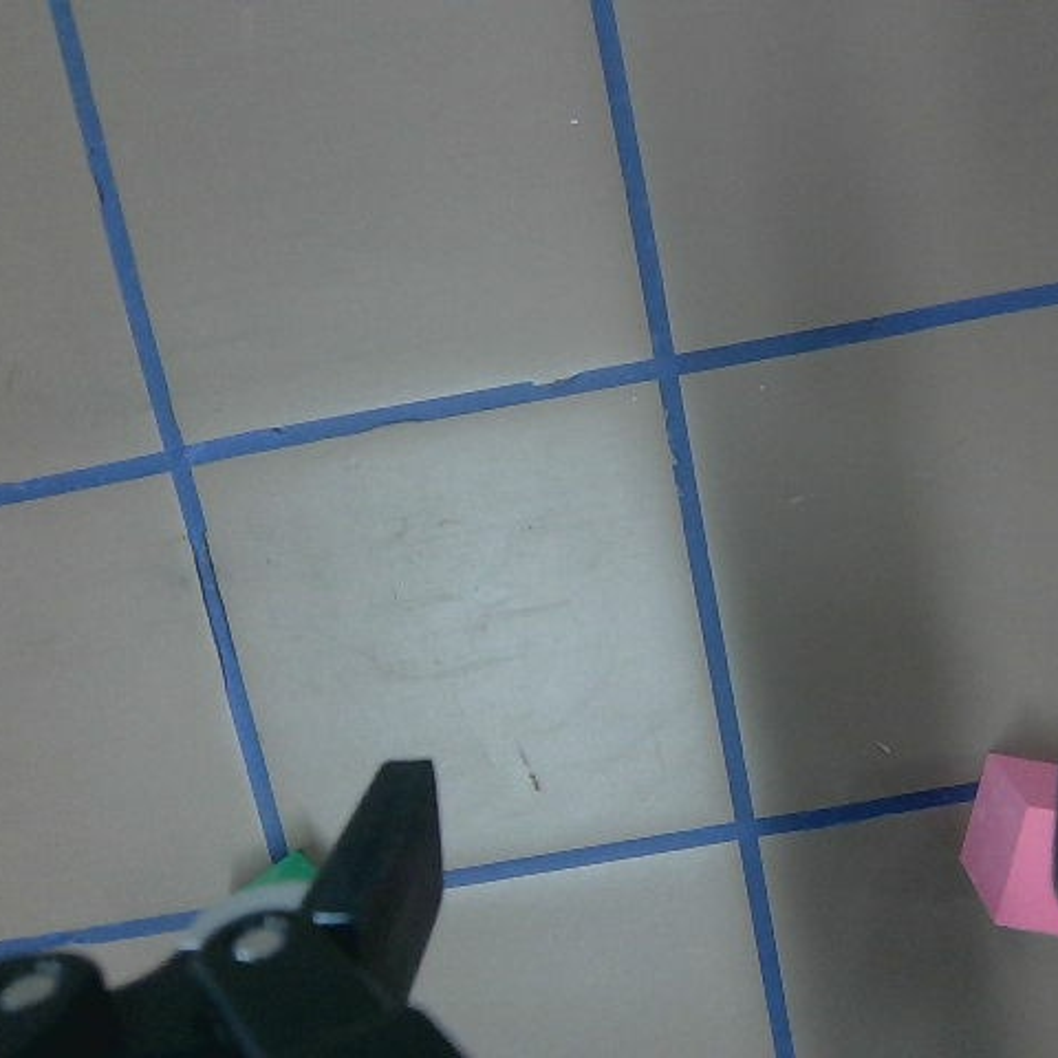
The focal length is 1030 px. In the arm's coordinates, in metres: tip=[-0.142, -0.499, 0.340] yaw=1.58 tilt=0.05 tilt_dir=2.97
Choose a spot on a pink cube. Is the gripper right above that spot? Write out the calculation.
Pink cube: pixel (1010, 843)
Where the gripper would land: (706, 497)
Gap right in the image ≈ 0.134 m
Gap up in the image ≈ -0.151 m
Image right, in the arm's axes = (cos(yaw), sin(yaw)) = (cos(1.58), sin(1.58)) = (-0.009, 1.000)
Image up, in the arm's axes = (-sin(yaw), cos(yaw)) = (-1.000, -0.009)
Move = gap right * image right + gap up * image up = 0.134 * (-0.009, 1.000) + (-0.151) * (-1.000, -0.009) = (0.150, 0.135) m
Goal = tip + move = (-0.142, -0.499) + (0.150, 0.135) = (0.008, -0.364) m
Distance to move = sqrt(0.150^2 + 0.135^2) = 0.202 m
Lined up (within 0.02 m)? 0.202 >= 0.02, so no
